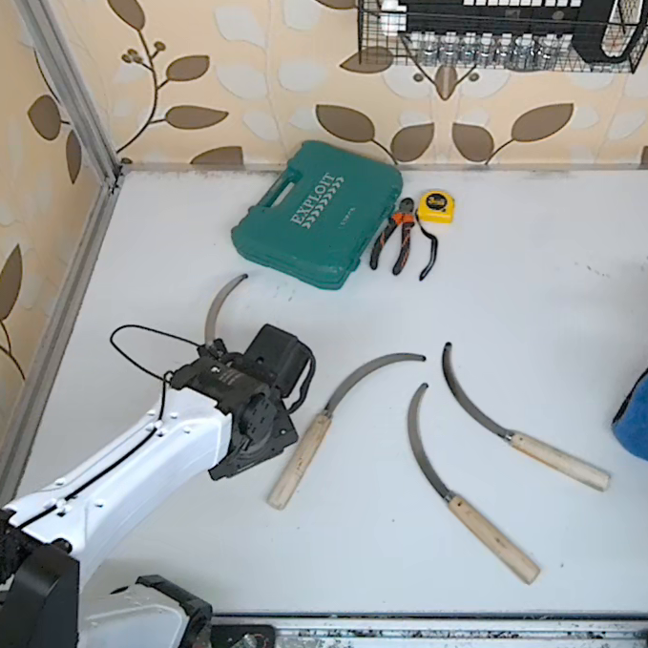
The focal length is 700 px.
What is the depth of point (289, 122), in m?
1.193
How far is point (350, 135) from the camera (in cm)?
121.2
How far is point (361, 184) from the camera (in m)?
1.150
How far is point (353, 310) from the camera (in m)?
1.059
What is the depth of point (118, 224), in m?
1.171
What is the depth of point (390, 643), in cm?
77.4
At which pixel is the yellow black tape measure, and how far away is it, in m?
(437, 206), 1.155 m
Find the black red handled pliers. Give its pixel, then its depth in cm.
(405, 219), 114.4 cm
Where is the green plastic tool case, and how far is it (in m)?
(324, 218), 1.093 m
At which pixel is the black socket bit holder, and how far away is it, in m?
(602, 15), 0.850 m
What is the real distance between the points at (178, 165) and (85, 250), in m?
0.216
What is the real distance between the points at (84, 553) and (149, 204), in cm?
83.1
